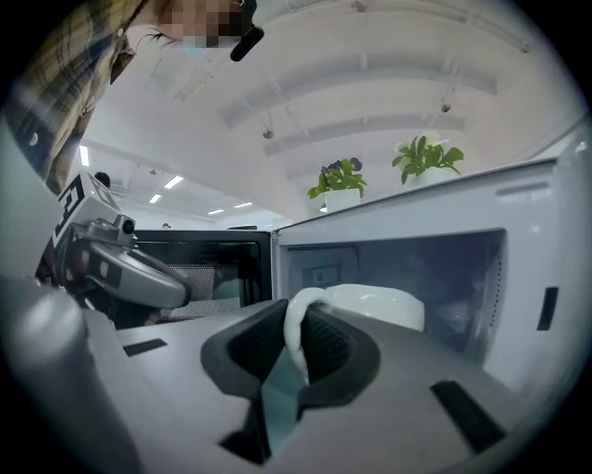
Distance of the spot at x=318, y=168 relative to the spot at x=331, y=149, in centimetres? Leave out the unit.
87.8

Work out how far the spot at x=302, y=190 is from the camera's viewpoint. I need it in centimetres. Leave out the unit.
561.0

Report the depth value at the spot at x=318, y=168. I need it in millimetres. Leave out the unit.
4377

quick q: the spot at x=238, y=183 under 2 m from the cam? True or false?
false

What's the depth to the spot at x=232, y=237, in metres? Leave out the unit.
0.240

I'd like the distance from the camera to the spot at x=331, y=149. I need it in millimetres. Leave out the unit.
3578

